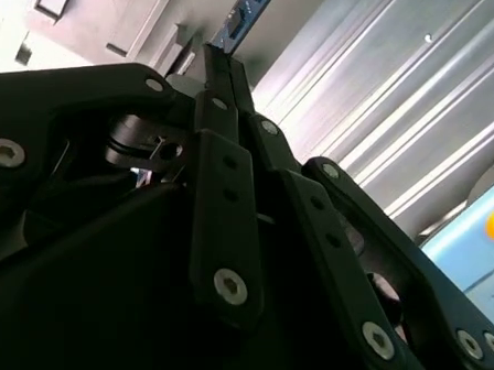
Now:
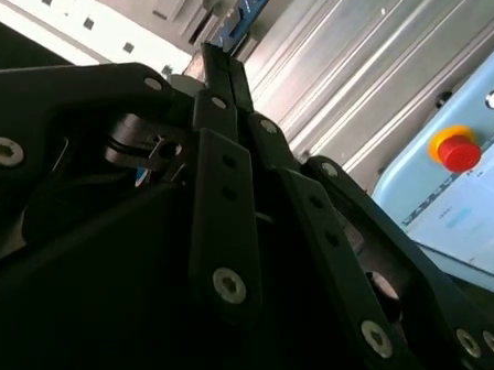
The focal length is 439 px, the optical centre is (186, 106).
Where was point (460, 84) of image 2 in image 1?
out of view
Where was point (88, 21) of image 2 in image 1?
[23, 52]
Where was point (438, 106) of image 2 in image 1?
out of view
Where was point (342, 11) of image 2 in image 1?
[373, 40]
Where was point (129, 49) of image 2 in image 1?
hidden
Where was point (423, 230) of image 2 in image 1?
hidden
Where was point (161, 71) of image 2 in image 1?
hidden
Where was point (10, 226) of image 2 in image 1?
on the gripper
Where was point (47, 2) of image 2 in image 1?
out of view
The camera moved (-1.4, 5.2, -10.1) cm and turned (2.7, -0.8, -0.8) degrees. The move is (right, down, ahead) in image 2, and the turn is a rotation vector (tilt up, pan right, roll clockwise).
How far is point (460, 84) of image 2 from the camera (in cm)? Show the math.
In image 1: out of view, so can't triangulate
Depth ≈ 34.9 cm
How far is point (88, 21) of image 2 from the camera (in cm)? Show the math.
In image 1: (23, 52)
Lens distortion: small
With the camera's turn undone = (23, 52) rotated by (-2.7, 0.8, 0.8) degrees = (31, 71)
Parallax in x = 31 − 88 = -57 px
Pixels from centre = 31 − 186 = -155 px
Depth = (focal length × move right − pixels from centre × move ahead) ÷ parallax = (439 × (-1.4) − (-155) × (-10.1)) ÷ (-57) = (-614.6 − 1565.5) ÷ (-57) = -2180.1 ÷ (-57) = 38.2 cm
